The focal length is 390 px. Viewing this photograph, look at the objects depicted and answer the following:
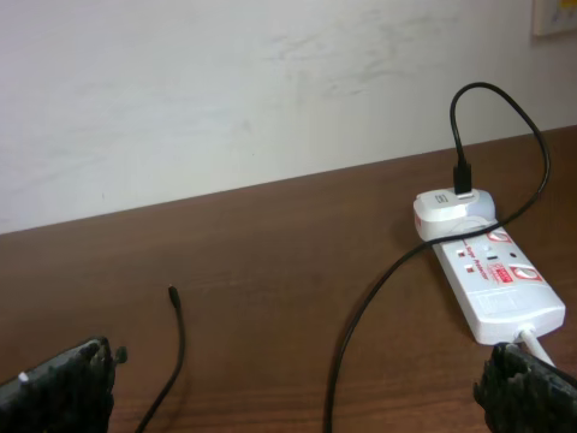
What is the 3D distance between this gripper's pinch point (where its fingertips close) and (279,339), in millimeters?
252

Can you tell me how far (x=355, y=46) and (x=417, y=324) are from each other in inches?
15.31

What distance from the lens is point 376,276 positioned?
378mm

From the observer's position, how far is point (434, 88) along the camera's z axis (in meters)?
0.554

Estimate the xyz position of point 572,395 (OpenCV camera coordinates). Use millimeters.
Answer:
(49, 31, 65)

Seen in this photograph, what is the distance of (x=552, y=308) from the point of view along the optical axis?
0.269 m

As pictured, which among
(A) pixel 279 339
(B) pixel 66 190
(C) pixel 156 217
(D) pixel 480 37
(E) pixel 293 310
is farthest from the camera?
(B) pixel 66 190

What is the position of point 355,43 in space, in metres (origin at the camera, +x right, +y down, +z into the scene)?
(0.092, -0.237, 0.531)

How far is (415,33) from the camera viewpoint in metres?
0.521

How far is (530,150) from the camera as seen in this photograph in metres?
0.529

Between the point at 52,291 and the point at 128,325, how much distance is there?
0.521 feet

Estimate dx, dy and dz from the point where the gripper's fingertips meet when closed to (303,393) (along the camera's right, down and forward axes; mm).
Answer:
(8, 95, 190)

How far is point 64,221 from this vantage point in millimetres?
684

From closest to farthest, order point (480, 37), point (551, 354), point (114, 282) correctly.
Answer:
point (551, 354)
point (114, 282)
point (480, 37)

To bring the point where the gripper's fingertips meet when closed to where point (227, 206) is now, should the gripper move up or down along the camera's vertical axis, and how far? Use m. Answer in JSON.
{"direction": "up", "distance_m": 0.050}

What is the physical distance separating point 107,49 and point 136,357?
16.63 inches

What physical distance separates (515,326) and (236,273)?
0.274 metres

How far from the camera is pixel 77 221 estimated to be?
26.33 inches

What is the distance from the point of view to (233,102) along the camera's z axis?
22.71 inches

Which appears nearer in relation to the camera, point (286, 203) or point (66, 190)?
point (286, 203)

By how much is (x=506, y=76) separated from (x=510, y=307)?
404 millimetres

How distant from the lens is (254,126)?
0.593m

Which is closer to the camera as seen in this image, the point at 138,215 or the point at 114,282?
the point at 114,282

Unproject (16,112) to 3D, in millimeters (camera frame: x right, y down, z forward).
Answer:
(-407, -156, 595)

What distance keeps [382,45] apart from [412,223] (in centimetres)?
25.9

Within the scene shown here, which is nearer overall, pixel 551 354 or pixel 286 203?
pixel 551 354

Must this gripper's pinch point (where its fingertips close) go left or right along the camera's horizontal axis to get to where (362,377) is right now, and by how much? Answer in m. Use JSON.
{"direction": "right", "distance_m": 0.051}
